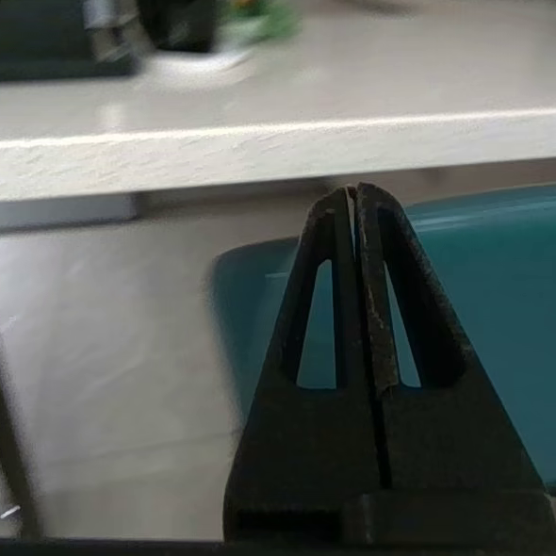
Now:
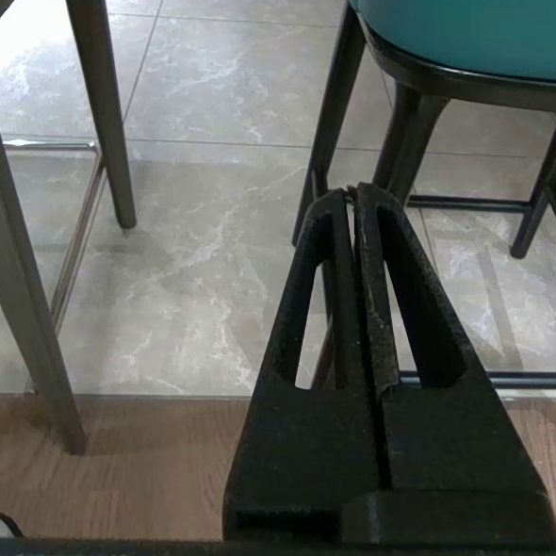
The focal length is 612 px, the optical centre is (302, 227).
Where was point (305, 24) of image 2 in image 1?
[206, 288]
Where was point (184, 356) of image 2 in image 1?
out of view
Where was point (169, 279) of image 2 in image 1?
out of view
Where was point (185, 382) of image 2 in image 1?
out of view
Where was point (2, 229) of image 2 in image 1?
out of view
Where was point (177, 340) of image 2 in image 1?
out of view
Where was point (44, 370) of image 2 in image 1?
out of view
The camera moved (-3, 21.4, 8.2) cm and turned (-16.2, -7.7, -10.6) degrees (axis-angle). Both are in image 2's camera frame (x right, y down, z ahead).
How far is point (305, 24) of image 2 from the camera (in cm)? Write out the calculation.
Same point in image 1: (206, 288)
Lens distortion: small
Without the rotation = (206, 288) rotated by (16.2, 7.7, 10.6) degrees = (295, 103)
Disparity in y = 103 - 24 = 79 px
Pixels from centre = 103 - 227 = -124 px
Depth = (focal length × move down - pixels from centre × move ahead) / disparity = (612 × 21.4 - (-124) × 8.2) / 79 = (13096.8 - (-1016.8)) / 79 = 14113.6 / 79 = 178.7 cm
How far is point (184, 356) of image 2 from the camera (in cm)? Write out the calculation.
Same point in image 1: out of view, so can't triangulate
Depth by eye ≈ 90.6 cm
